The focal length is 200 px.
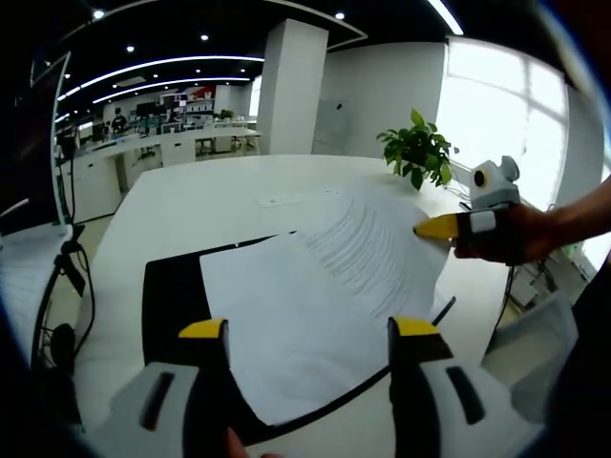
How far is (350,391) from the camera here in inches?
6.51

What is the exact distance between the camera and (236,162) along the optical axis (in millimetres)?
887

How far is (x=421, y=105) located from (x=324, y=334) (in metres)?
2.81

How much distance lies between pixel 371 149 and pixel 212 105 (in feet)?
19.97

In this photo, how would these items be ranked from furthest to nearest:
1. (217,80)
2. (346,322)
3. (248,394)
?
1. (217,80)
2. (346,322)
3. (248,394)

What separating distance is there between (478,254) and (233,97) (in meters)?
8.11

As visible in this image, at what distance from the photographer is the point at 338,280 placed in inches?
12.26

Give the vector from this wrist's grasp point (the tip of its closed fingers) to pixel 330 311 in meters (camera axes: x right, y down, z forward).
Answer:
(0.028, 0.055, 0.144)

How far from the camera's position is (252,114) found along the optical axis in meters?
5.69

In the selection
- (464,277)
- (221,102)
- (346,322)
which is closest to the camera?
(346,322)

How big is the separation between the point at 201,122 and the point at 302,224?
427.1 centimetres

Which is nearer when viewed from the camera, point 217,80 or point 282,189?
point 282,189

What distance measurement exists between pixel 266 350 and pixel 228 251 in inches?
7.94

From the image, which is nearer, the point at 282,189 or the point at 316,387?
the point at 316,387

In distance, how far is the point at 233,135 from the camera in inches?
80.58

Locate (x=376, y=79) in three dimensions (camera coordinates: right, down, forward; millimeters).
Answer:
(1044, -2259, 2293)

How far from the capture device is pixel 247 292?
0.899ft

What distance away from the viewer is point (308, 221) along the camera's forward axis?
0.48 m

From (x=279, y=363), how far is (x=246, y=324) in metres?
0.07

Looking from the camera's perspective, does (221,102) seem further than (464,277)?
Yes

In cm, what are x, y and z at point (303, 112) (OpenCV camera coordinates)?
(-6.6, -172.6, 261.9)

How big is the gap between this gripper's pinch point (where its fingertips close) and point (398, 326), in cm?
5.2

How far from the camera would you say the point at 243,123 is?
14.891ft

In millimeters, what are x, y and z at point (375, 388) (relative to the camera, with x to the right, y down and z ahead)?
(79, 185, 168)

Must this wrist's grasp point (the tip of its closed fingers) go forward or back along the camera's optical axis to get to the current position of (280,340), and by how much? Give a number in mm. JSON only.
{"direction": "forward", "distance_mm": 101}

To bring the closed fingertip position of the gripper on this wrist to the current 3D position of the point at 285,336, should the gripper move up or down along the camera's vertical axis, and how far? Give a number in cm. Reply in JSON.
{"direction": "down", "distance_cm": 7.3}

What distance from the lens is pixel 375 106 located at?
245.5cm
